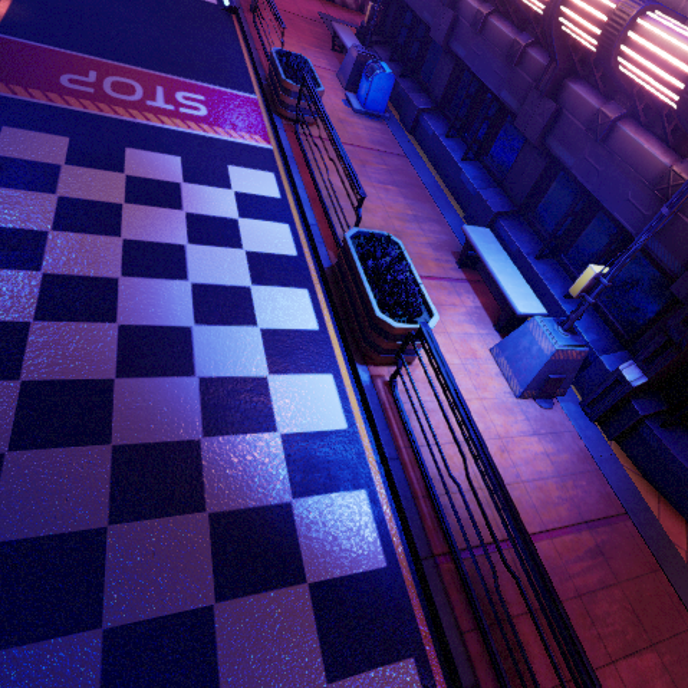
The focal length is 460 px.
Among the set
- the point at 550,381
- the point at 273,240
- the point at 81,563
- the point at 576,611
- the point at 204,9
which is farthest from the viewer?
the point at 204,9

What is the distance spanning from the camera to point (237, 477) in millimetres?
5255

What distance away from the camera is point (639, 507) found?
6.30 metres

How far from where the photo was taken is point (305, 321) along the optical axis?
24.0 ft

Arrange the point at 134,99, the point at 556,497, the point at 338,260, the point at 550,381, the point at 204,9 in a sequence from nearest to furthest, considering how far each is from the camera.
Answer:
the point at 556,497 < the point at 550,381 < the point at 338,260 < the point at 134,99 < the point at 204,9

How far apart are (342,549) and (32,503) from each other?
3.07 meters

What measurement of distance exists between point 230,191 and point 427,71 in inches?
344

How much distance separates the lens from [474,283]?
9.17 metres

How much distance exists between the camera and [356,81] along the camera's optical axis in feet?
47.1

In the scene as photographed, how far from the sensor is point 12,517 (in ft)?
14.5

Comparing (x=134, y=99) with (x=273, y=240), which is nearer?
(x=273, y=240)

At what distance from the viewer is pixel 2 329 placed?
577 centimetres

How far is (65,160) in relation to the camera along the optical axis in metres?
8.35

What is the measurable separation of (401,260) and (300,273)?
1.78m

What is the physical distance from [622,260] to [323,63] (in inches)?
513

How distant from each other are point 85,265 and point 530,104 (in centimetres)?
840

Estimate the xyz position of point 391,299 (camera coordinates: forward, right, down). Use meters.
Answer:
(6.63, 0.70, -0.62)

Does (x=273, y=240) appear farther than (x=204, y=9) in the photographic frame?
No

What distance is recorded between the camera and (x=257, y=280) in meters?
7.65

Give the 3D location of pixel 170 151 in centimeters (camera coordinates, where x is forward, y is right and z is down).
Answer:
(952, -335, -373)

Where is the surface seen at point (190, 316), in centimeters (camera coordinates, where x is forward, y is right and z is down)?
(672, -214, -36)

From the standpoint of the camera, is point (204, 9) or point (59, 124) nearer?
point (59, 124)

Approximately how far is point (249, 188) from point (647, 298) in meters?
7.60
